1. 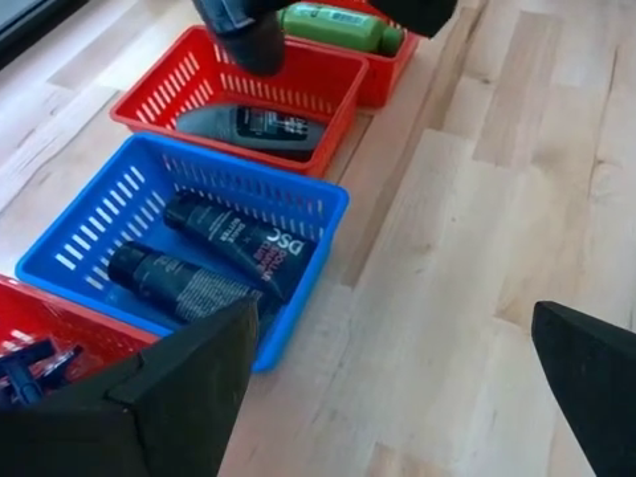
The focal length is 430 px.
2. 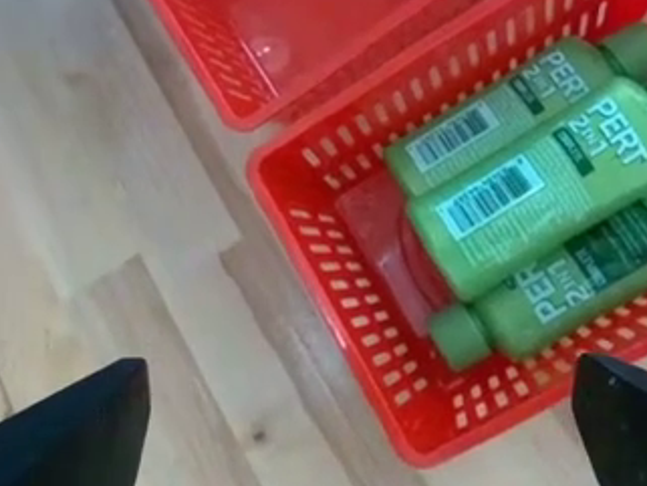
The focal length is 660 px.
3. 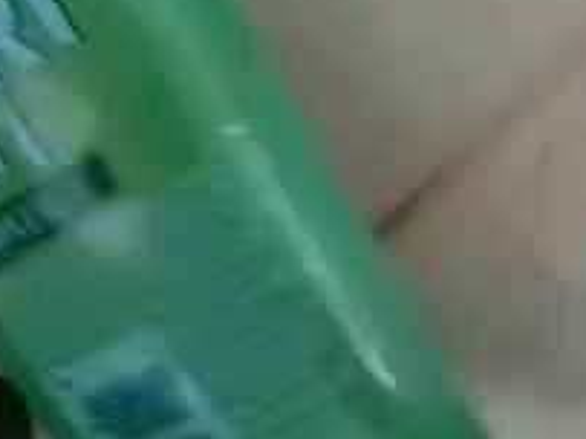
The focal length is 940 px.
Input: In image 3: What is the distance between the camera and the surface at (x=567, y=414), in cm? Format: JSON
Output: {"answer_cm": 10.7}
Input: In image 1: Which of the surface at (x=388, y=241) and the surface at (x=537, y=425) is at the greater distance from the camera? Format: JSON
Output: {"answer": "surface at (x=388, y=241)"}
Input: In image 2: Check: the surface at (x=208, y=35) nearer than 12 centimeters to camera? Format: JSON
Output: {"answer": false}
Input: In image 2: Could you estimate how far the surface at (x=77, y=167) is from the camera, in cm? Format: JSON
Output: {"answer_cm": 29.4}
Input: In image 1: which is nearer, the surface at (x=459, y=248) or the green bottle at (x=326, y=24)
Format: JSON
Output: {"answer": "surface at (x=459, y=248)"}
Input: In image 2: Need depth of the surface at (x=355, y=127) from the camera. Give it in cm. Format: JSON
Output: {"answer_cm": 22.4}
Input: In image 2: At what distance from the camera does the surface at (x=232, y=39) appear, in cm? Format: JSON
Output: {"answer_cm": 27.8}
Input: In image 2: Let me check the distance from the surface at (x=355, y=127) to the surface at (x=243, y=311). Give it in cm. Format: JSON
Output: {"answer_cm": 9.1}
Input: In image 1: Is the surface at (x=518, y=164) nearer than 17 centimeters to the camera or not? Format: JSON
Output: {"answer": false}
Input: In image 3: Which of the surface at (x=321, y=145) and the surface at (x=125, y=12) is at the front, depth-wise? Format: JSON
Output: {"answer": "surface at (x=125, y=12)"}
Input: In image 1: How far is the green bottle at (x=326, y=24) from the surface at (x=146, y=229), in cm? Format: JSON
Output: {"answer_cm": 21.8}
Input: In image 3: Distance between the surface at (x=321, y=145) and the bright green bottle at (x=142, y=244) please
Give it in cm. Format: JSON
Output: {"answer_cm": 2.6}
